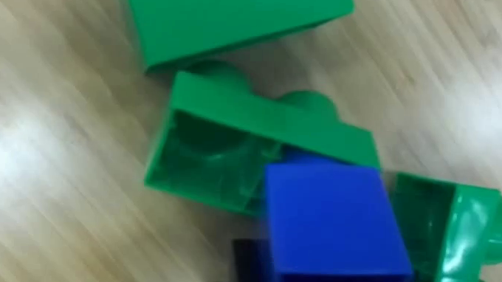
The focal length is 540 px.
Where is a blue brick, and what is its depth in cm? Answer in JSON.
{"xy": [341, 219], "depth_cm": 13.2}
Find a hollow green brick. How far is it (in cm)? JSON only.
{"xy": [251, 118], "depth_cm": 14.6}
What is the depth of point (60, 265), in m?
0.19
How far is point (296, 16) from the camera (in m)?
0.16
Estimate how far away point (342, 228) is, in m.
0.13
